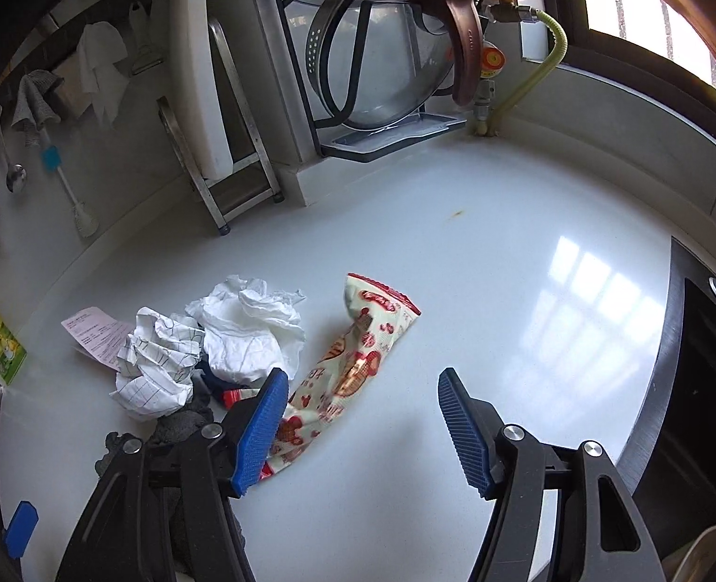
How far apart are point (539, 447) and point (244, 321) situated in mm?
149

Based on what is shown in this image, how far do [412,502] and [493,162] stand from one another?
0.35 m

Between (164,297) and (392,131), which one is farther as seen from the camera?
(392,131)

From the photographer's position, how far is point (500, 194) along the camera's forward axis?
0.25 meters

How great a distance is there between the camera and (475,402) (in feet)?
0.29

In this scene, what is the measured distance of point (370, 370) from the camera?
13.4 centimetres

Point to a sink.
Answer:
(699, 363)

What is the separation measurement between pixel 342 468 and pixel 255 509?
0.173ft

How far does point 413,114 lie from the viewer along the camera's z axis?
289 mm

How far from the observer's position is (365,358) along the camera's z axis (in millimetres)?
130

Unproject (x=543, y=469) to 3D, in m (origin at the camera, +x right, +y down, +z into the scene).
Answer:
(0.048, 0.045, 0.053)

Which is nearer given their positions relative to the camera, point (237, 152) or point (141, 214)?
point (237, 152)

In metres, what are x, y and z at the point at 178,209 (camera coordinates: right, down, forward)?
(-0.289, -0.137, 0.390)

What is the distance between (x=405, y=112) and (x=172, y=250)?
12.40 inches

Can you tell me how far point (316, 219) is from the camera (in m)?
0.27

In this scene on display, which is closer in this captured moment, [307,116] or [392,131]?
[307,116]

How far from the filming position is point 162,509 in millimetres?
47

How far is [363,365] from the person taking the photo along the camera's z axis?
0.424ft
